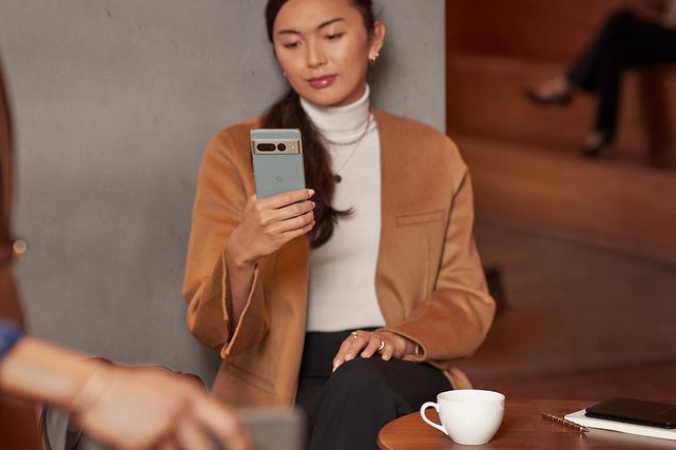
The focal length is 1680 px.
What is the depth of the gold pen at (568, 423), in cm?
266.7
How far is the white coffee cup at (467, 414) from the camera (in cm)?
254.2
